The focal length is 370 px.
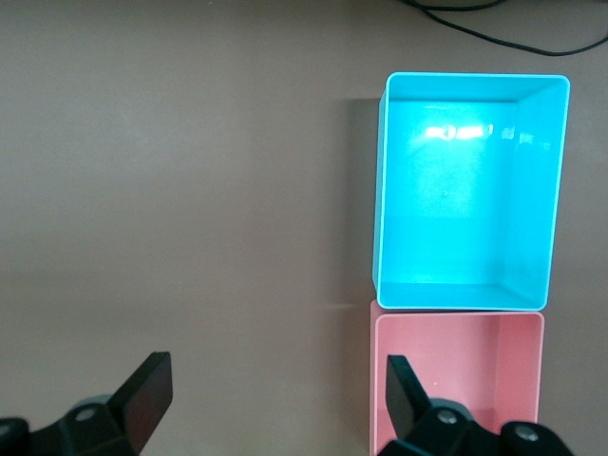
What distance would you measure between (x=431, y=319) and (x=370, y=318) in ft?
0.34

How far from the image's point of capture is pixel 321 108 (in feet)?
1.91

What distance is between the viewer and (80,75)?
58.0 centimetres

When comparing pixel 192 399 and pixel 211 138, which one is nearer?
pixel 211 138

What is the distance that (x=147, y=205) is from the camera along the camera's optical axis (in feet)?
1.98

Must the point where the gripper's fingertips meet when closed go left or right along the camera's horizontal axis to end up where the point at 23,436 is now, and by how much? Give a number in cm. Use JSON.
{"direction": "left", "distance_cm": 6.7}

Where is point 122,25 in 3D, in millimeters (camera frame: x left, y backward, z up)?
(289, -570, 320)

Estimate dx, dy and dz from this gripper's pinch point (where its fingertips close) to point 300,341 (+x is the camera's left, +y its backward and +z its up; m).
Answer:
(-0.001, -0.465, -0.132)

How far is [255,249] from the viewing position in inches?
24.05

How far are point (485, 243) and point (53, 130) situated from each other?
2.400 feet

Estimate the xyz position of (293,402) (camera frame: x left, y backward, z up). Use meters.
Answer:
(0.023, -0.643, -0.304)

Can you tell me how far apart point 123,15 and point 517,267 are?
0.73 m

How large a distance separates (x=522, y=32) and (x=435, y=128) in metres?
0.20

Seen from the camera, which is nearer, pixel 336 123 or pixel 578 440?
pixel 336 123

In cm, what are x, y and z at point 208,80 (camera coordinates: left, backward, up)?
(15.5, -57.9, 23.6)

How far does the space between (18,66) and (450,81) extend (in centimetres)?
66.2

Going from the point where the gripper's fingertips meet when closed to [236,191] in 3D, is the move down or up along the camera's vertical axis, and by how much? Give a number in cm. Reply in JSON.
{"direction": "up", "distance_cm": 12.2}

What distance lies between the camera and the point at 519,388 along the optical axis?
57.5 cm

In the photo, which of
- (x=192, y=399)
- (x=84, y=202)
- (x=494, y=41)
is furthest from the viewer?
(x=192, y=399)

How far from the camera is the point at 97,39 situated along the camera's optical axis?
1.881ft

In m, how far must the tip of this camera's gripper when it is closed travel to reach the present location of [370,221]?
0.46

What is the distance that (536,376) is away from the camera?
21.07 inches

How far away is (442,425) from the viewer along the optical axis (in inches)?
3.98

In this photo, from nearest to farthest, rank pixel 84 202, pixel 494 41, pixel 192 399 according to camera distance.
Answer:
1. pixel 494 41
2. pixel 84 202
3. pixel 192 399

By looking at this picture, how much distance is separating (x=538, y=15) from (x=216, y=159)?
1.801 ft

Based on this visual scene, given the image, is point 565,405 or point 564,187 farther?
point 565,405

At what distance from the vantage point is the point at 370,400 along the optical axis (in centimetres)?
64.0
